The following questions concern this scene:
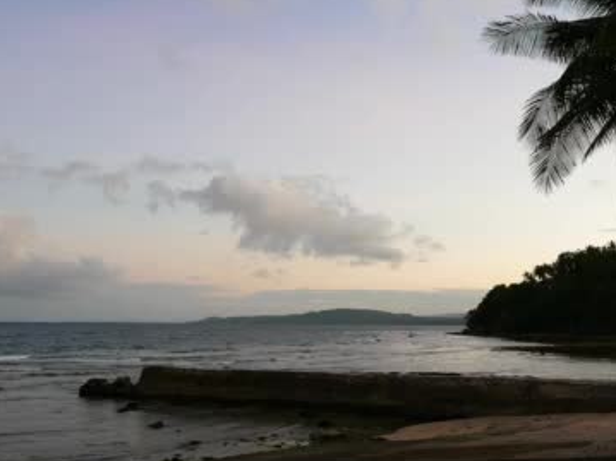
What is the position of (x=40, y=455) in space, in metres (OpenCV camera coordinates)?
(-5.77, 4.84, 17.18)

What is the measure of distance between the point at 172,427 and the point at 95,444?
300 centimetres

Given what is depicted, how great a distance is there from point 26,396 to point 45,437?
12.4 m

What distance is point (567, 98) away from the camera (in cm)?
1536

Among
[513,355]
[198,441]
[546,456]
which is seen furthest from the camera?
[513,355]

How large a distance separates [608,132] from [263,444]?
9.76 meters

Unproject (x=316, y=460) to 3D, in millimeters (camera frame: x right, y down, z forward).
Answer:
(124, 3391, 11834)

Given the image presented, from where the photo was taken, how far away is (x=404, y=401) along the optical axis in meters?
22.5

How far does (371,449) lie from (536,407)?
28.0 ft

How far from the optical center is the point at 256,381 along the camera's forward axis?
26.2m

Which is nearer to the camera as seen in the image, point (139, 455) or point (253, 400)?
point (139, 455)

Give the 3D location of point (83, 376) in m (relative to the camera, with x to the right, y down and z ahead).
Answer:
(-12.01, 7.79, 42.63)

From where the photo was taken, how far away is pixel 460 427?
17.4m

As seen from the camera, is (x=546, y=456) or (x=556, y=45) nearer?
(x=546, y=456)

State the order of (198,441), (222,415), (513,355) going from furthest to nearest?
(513,355) > (222,415) > (198,441)

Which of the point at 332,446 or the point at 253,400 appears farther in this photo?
the point at 253,400

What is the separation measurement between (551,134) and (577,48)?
1819mm

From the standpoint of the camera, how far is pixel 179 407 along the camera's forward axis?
26029 mm

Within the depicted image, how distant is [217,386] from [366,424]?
24.0ft

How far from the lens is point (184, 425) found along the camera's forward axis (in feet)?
70.9

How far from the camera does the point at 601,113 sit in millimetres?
14923

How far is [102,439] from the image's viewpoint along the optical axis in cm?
1945

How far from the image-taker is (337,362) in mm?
55339
